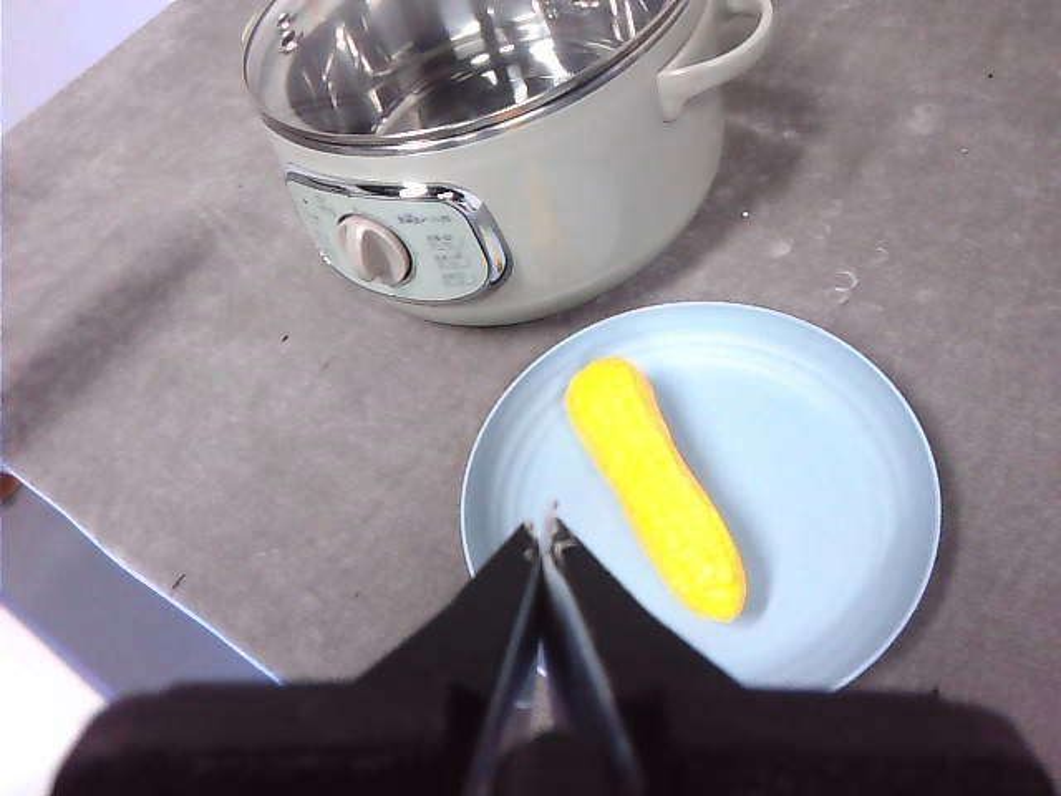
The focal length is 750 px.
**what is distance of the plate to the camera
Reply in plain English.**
Roughly 13.3 inches from the viewpoint.

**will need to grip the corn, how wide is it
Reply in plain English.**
About 1.4 inches across.

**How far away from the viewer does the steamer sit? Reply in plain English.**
Maybe 13.0 inches.

